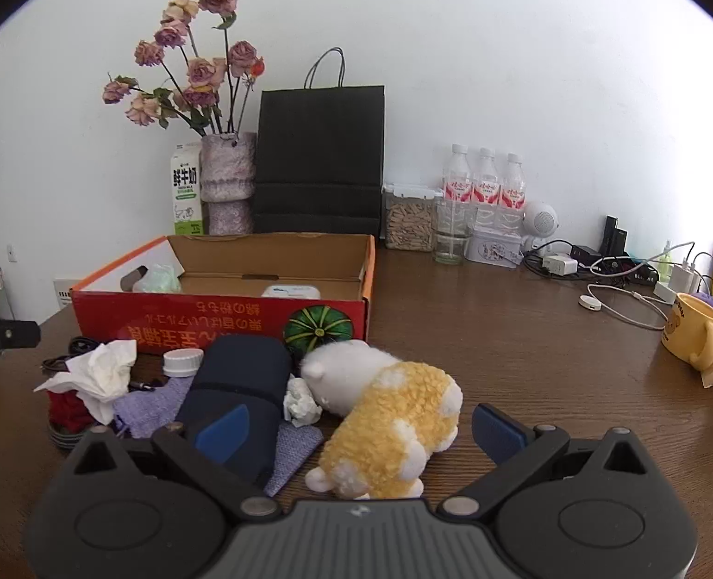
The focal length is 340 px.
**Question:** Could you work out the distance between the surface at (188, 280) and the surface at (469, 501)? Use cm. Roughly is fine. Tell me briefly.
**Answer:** They're about 53 cm apart.

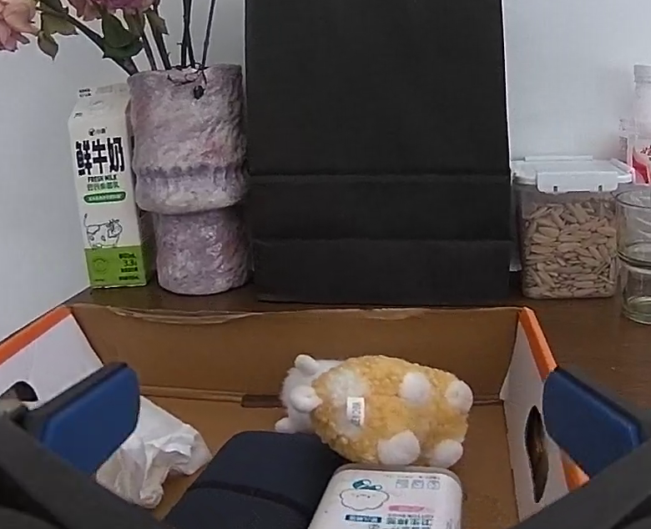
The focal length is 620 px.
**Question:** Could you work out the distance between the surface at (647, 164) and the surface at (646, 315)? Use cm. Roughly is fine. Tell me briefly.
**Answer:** They're about 16 cm apart.

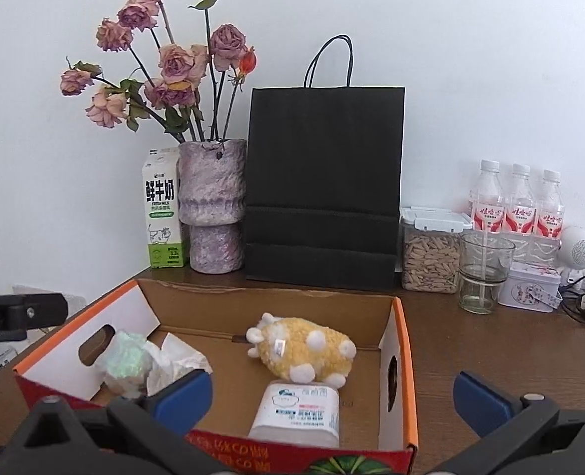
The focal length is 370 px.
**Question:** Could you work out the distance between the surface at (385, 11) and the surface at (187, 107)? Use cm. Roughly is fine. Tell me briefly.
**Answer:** They're about 39 cm apart.

